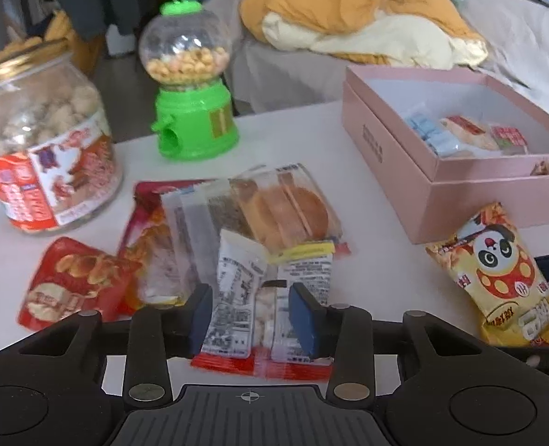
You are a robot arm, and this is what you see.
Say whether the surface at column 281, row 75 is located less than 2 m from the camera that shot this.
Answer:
Yes.
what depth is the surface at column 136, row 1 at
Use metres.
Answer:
About 1.014 m.
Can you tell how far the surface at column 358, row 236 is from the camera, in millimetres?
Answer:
About 235 mm.
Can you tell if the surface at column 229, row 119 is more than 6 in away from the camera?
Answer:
Yes.
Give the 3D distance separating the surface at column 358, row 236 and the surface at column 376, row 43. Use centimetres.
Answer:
About 70.7 cm.
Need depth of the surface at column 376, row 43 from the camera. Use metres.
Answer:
About 0.749 m.
